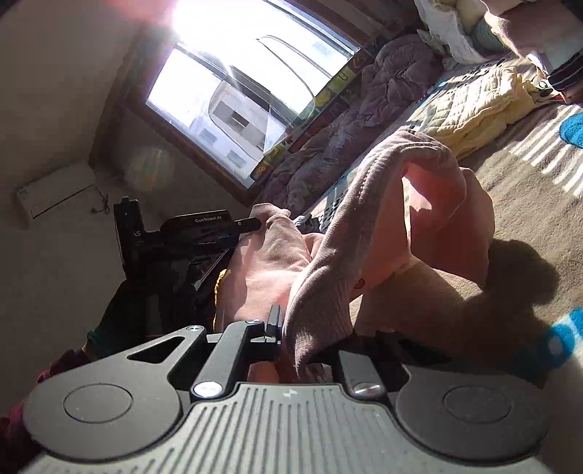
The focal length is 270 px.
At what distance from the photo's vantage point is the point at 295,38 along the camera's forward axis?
1428mm

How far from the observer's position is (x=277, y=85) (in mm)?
1626

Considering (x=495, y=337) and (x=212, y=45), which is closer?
(x=495, y=337)

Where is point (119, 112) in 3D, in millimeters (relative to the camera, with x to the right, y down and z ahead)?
(-1567, -1251, 1970)

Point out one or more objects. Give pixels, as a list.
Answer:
- pink garment [419,204]

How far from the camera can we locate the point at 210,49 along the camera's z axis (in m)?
1.590

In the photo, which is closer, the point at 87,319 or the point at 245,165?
the point at 87,319

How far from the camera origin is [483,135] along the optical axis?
30.7 centimetres

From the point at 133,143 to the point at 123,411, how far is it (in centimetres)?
265.6

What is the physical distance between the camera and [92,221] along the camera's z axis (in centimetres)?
189.1

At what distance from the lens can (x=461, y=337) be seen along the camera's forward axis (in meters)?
0.180

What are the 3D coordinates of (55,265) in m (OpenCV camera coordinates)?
(-1.699, 0.138, 1.461)

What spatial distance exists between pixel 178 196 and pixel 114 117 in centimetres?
108.5

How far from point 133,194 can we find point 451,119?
8.775ft

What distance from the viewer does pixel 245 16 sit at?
1406mm

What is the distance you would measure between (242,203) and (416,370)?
2.108 m

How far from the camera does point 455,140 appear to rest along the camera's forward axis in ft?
1.152

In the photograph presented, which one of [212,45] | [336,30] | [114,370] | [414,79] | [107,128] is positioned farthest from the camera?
[107,128]
